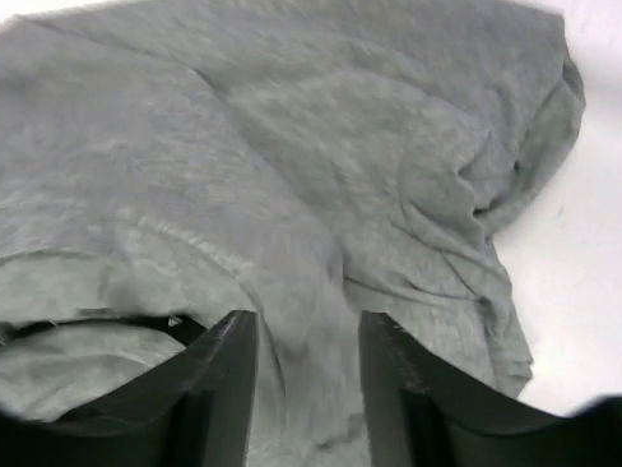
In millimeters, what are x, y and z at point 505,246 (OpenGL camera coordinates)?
(125, -9, -324)

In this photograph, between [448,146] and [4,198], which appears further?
[4,198]

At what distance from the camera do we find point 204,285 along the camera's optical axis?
256mm

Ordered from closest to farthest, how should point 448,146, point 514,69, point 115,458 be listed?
point 115,458 < point 448,146 < point 514,69

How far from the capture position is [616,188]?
1.082ft

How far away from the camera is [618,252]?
1.092 ft

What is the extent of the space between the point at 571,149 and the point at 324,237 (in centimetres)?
17.8

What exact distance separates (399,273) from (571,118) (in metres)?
0.143

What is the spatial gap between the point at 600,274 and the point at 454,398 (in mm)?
305

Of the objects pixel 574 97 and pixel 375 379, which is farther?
pixel 574 97

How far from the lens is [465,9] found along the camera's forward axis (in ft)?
1.002

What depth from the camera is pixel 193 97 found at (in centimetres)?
28.0

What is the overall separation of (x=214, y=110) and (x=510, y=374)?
234mm

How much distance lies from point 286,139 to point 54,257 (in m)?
0.150

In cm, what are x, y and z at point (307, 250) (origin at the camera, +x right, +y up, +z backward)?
(-0.2, -0.9, -25.6)

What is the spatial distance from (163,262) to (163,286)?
0.013m

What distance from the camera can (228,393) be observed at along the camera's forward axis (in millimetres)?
103

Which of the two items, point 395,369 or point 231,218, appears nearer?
point 395,369

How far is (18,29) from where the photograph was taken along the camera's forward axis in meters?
0.284

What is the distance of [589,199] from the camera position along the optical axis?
0.328 m

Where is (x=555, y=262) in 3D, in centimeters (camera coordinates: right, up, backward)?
(16.0, -1.9, -32.8)

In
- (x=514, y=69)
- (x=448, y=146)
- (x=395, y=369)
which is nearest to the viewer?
(x=395, y=369)

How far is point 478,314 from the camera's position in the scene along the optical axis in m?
0.280
